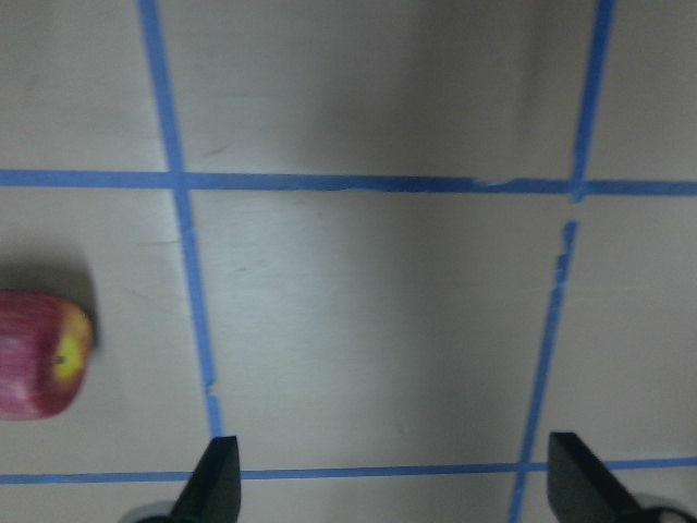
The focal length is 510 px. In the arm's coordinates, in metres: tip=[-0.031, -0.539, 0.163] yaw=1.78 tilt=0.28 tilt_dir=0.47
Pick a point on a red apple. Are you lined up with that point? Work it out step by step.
Red apple: pixel (45, 329)
Spot straight below the gripper: (351, 251)
Offset right in the image: about -0.182 m
Offset up in the image: about -0.029 m
Image right, in the arm's axes = (cos(yaw), sin(yaw)) = (cos(1.78), sin(1.78)) = (-0.208, 0.978)
Image up, in the arm's axes = (-sin(yaw), cos(yaw)) = (-0.978, -0.208)
Move = offset right * image right + offset up * image up = -0.182 * (-0.208, 0.978) + (-0.029) * (-0.978, -0.208) = (0.066, -0.172) m
Target = tip + move = (-0.031, -0.539) + (0.066, -0.172) = (0.035, -0.711) m
Length of the move = sqrt(0.066^2 + (-0.172)^2) = 0.184 m
Lined up (within 0.02 m)? 0.184 >= 0.02, so no
